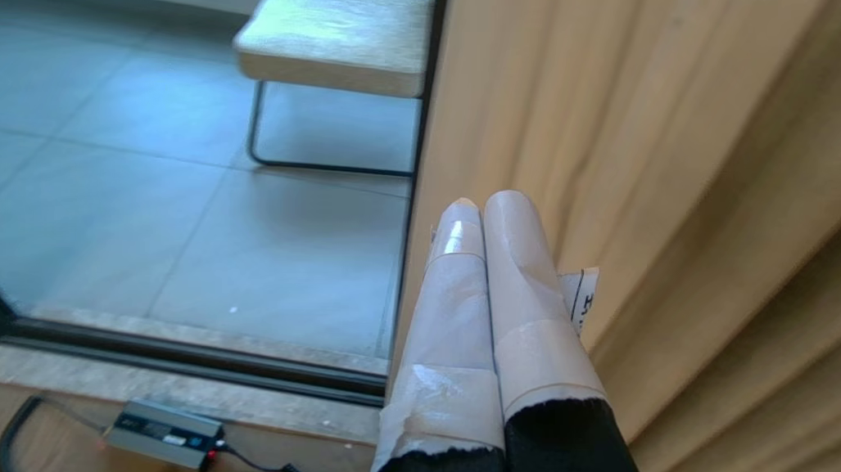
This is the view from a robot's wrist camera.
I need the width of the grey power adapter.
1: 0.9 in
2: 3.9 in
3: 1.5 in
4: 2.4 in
2: 3.9 in
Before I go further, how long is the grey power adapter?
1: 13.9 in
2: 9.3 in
2: 9.3 in
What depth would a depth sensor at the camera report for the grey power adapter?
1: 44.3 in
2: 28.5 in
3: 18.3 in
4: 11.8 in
1: 44.3 in
